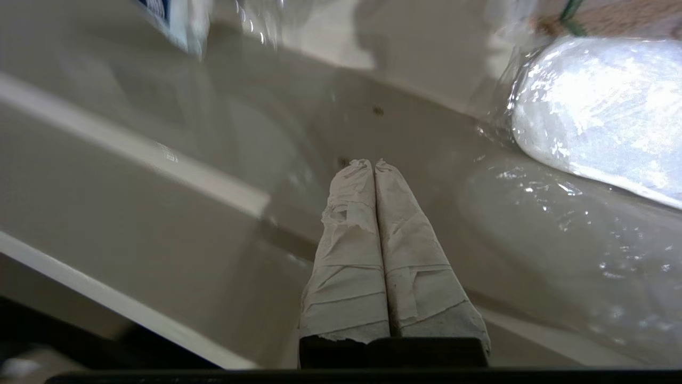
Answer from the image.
Query: What distance is the plastic-wrapped white slipper at (601, 106) from the camera at (cm)?
Result: roughly 17.8cm
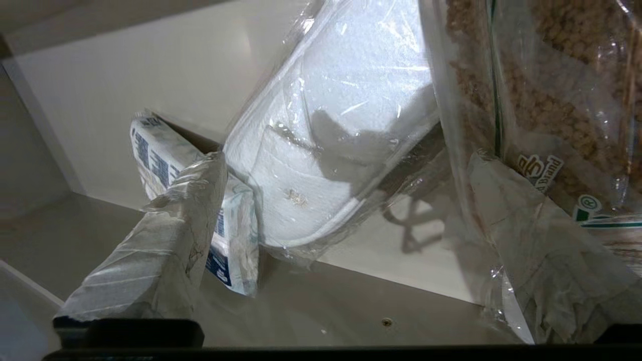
Query: What distance is the tissue packet at (151, 160) from the camera at (cm)?
Result: roughly 30.9cm
